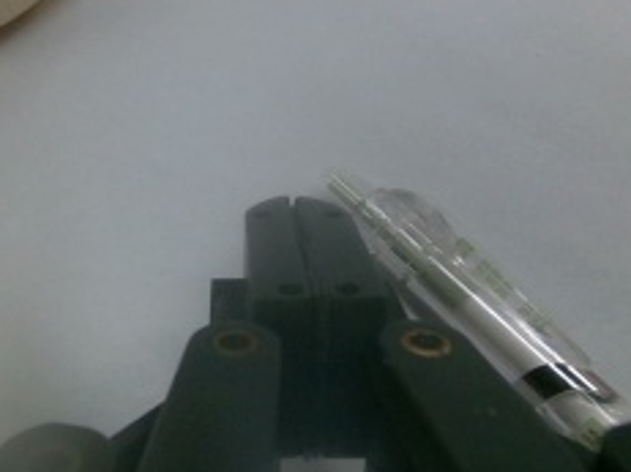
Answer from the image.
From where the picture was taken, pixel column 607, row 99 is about 15 centimeters away.
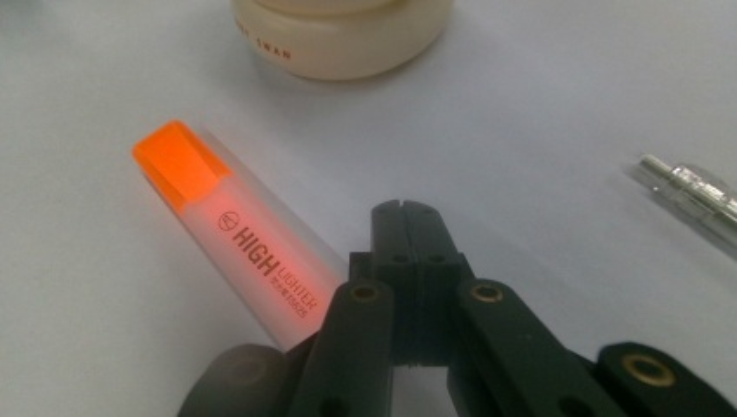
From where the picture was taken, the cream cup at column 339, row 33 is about 14 centimeters away.
